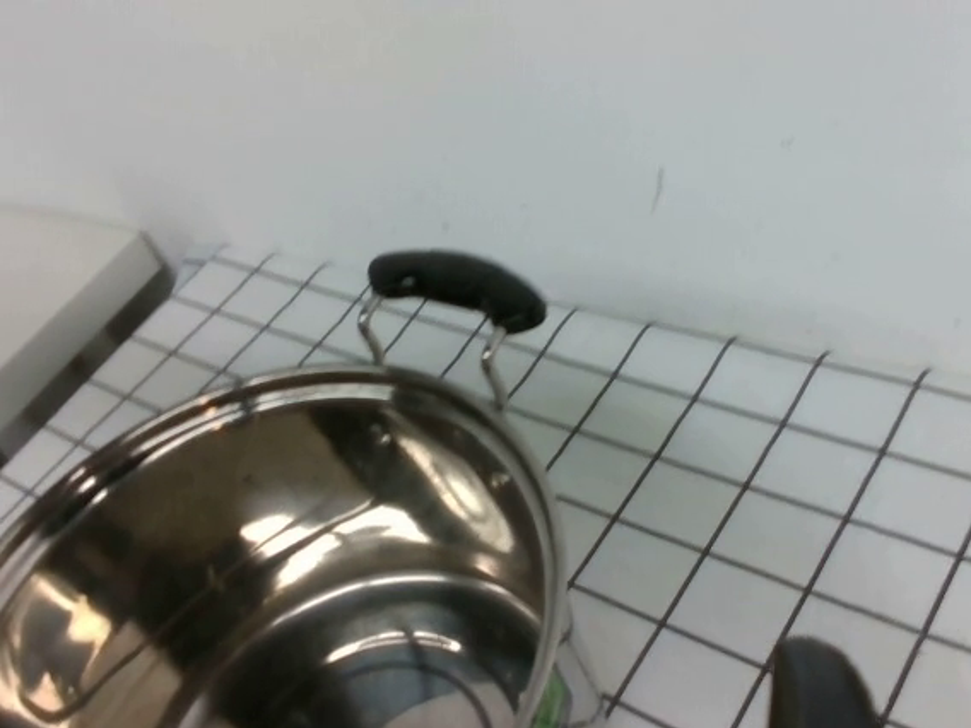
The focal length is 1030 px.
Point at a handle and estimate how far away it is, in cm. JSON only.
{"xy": [450, 277], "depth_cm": 36.8}
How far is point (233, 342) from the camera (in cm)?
64.2
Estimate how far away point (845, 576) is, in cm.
44.3
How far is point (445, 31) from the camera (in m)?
0.447
